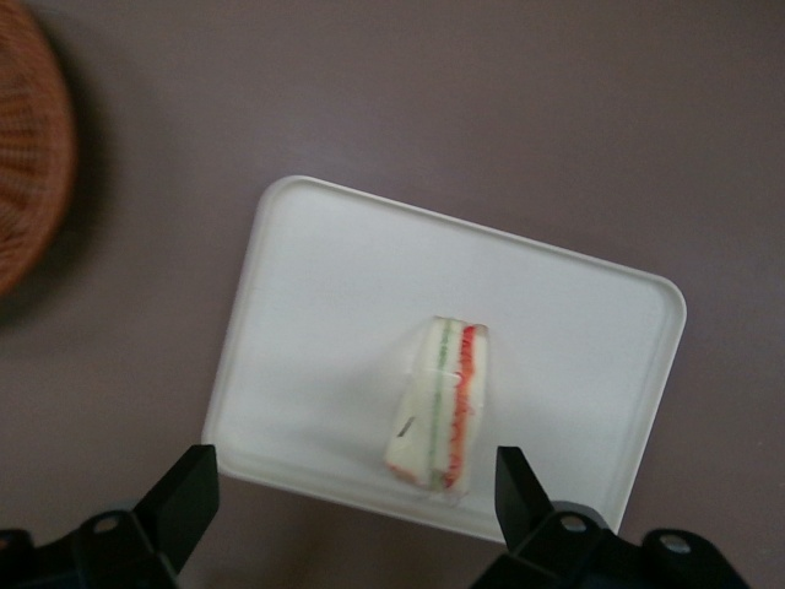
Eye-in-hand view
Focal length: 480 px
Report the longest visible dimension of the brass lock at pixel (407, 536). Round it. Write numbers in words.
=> Not found
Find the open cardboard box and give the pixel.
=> Not found
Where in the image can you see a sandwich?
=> (444, 405)
